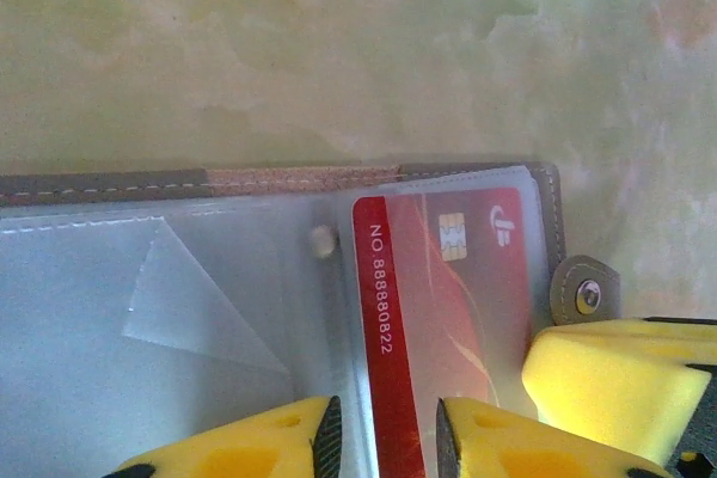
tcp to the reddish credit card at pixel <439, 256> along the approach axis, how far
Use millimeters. 24
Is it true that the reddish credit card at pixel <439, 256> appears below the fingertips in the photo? no
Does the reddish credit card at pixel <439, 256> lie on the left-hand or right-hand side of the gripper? right
